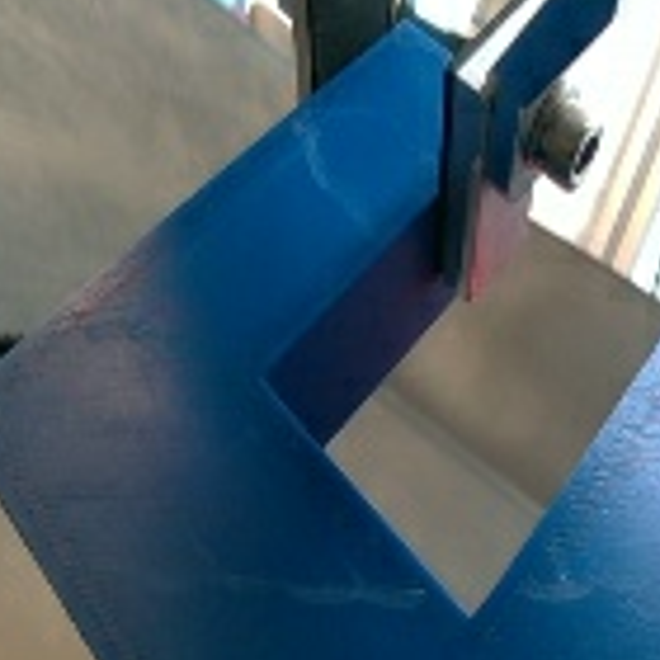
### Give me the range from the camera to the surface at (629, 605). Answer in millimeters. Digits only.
89

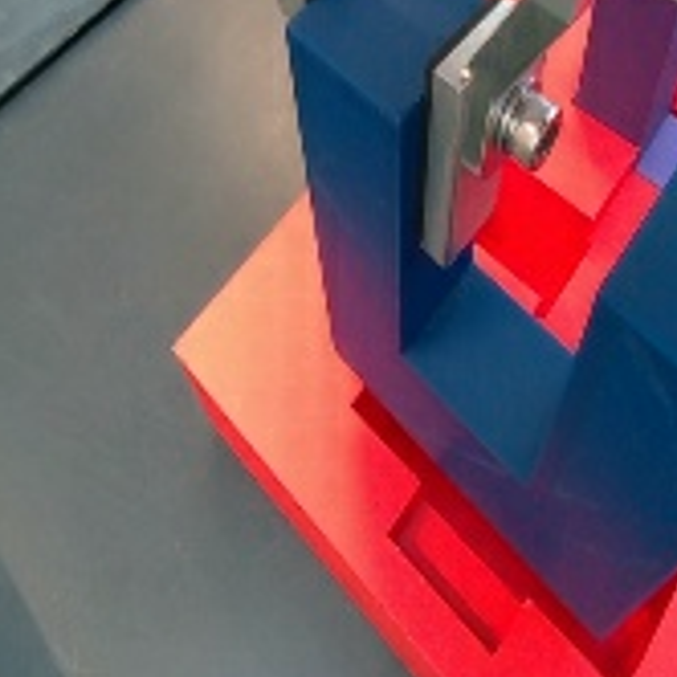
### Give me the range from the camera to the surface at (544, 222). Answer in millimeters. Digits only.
259

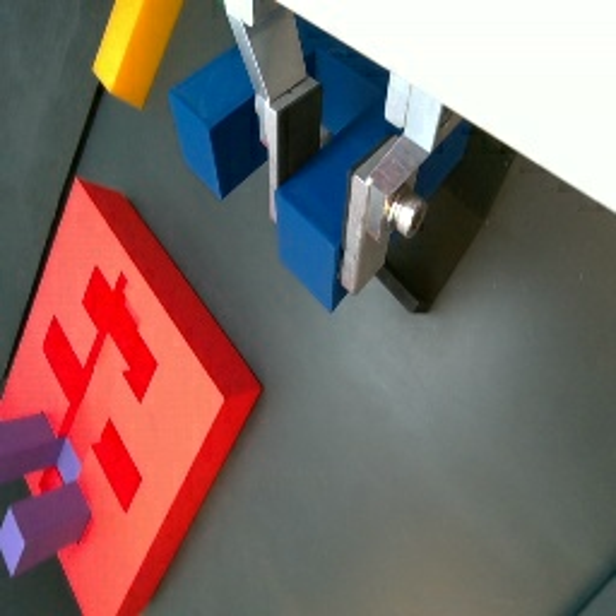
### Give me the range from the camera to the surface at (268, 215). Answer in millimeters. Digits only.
319

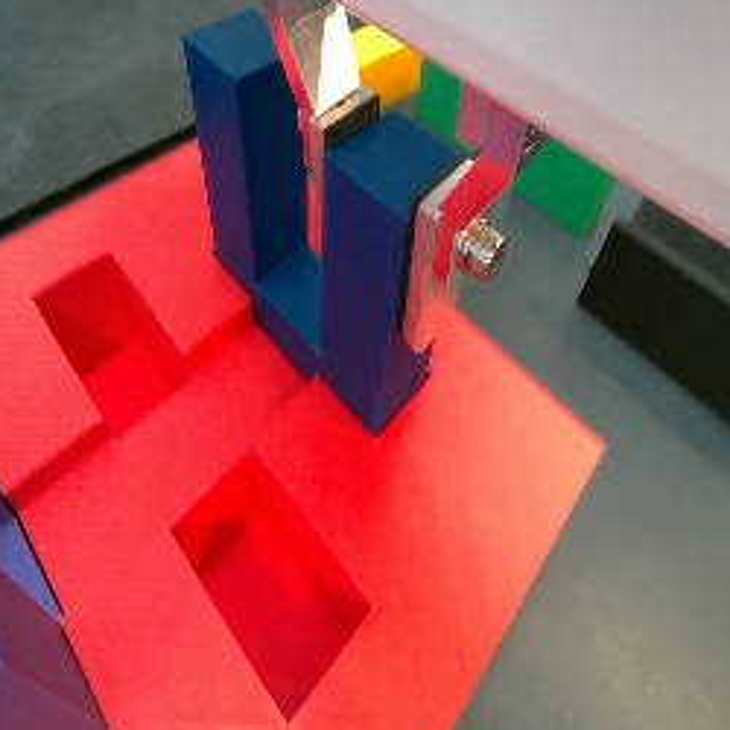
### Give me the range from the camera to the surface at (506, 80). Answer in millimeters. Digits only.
74

